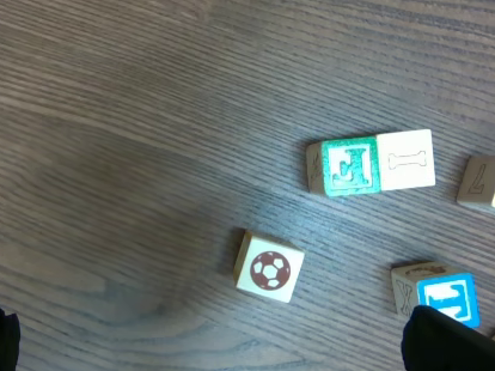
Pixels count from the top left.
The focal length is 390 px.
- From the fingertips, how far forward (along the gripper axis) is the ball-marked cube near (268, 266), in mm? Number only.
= 101
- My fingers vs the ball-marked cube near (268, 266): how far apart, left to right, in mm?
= right: 40
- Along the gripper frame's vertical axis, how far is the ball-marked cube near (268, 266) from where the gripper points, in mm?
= down: 57
